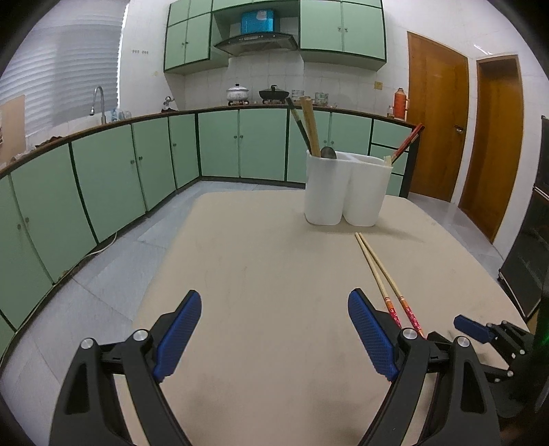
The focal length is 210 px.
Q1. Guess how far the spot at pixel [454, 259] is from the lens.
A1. 286 millimeters

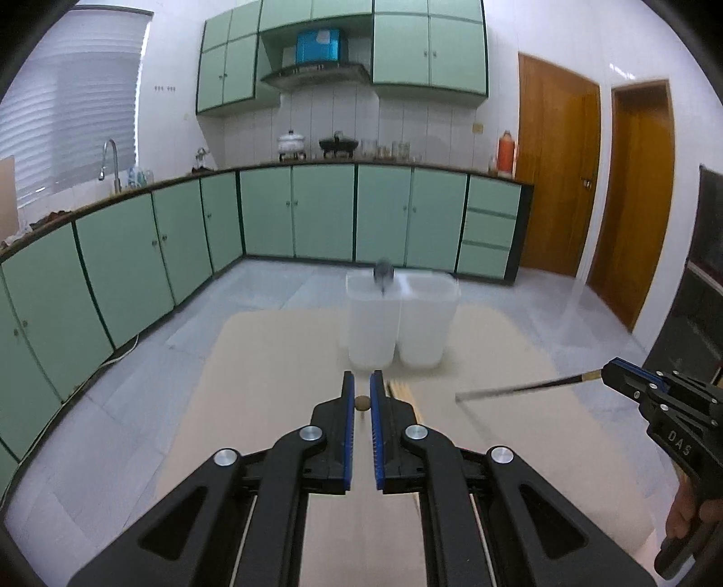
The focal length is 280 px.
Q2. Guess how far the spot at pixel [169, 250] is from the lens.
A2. 1280 millimeters

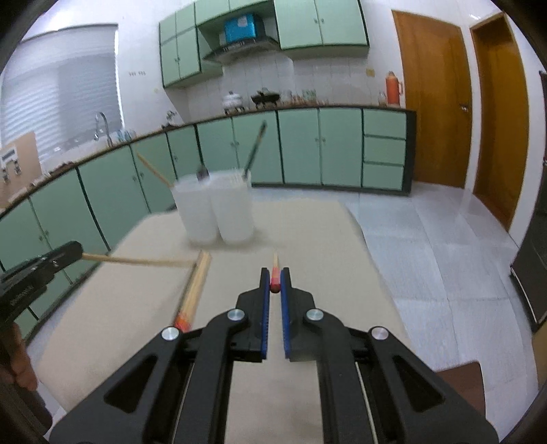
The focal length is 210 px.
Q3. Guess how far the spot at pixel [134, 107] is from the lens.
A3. 1672 millimeters

